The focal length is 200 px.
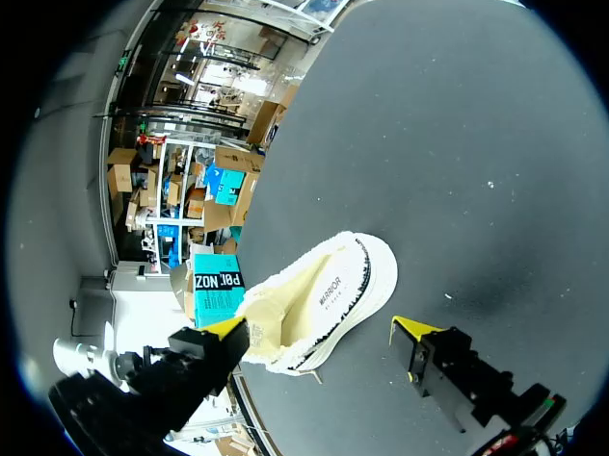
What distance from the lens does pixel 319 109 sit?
1.173ft

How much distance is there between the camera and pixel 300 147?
37.7cm

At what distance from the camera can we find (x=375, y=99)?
0.28 metres

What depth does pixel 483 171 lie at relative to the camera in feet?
0.48

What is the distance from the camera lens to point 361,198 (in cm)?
28.0

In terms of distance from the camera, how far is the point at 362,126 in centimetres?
29.2

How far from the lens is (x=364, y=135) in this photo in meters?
0.29

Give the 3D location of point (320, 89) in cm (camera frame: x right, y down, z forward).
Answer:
(2.9, -30.1, 36.5)

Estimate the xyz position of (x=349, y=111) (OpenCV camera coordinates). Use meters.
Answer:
(0.077, -0.212, 0.315)

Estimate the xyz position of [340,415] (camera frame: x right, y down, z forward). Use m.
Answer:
(0.059, 0.334, 0.242)

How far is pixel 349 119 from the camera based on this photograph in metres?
0.31

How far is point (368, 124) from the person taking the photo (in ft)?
0.93
